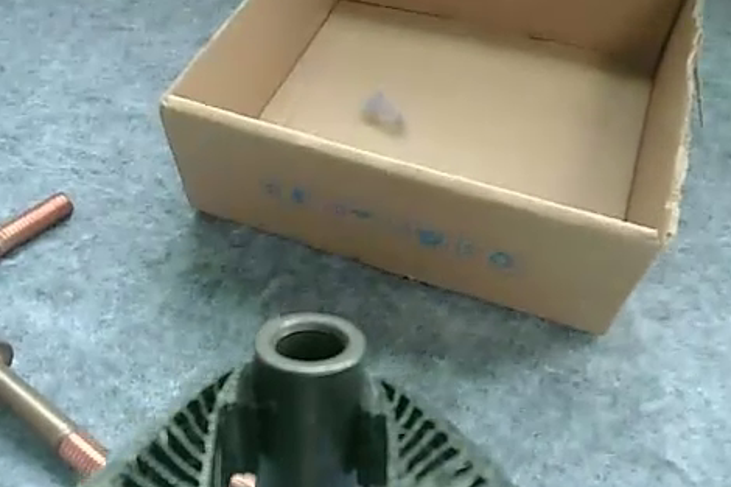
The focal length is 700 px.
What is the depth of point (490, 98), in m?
0.294
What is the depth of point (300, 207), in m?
0.230
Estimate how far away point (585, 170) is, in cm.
26.9
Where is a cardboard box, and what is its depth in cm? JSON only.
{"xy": [528, 45], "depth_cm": 31.4}
